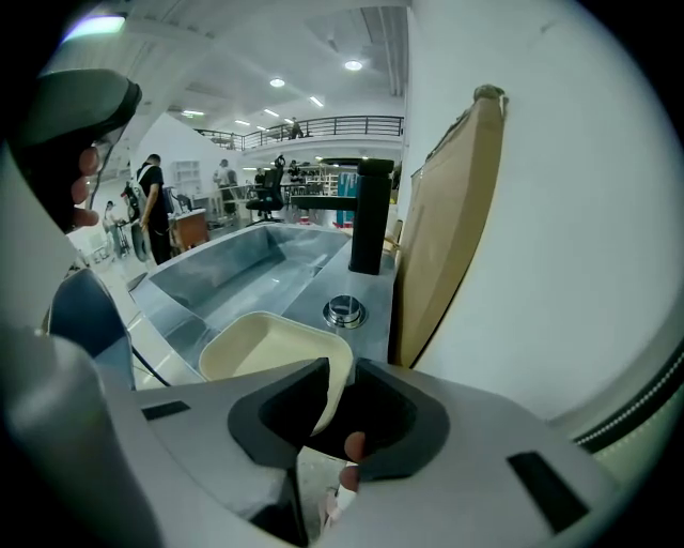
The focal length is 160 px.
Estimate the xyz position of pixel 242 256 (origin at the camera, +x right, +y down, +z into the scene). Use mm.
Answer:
(-334, -64, 482)

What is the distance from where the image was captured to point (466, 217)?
0.079 meters

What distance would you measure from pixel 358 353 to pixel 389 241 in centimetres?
26.1

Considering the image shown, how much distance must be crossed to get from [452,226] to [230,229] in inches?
137.06

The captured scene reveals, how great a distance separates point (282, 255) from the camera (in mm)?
588

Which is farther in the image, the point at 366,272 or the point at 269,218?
the point at 269,218

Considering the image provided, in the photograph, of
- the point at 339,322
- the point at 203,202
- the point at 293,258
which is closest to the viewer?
the point at 339,322

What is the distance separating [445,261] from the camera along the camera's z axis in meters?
0.101

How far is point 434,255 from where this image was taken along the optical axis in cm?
12.9

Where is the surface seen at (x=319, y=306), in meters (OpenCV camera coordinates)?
(-0.030, 0.040, 0.202)

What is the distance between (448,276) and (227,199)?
14.066 feet

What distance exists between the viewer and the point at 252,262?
0.534m

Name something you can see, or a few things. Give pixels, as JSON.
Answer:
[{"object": "dish", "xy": [267, 346]}]

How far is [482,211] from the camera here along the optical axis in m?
0.070

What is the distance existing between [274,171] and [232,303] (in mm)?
2637

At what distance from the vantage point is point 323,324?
0.177 m

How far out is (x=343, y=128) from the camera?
4.587 metres

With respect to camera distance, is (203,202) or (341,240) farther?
(203,202)
